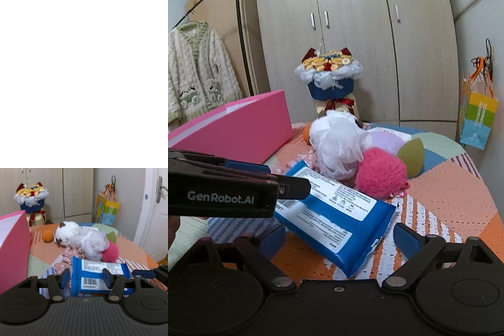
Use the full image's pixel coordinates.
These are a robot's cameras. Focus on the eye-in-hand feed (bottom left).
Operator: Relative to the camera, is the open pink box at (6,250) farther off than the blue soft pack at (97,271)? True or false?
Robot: false
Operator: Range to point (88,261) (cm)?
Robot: About 18.9 centimetres.
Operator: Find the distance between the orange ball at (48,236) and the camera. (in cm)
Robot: The orange ball at (48,236) sits about 29.5 centimetres away.
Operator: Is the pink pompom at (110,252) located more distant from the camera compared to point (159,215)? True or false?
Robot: false
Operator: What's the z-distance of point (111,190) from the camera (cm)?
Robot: 64.3 centimetres.
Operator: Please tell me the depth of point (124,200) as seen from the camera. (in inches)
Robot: The camera is 23.6 inches from point (124,200).
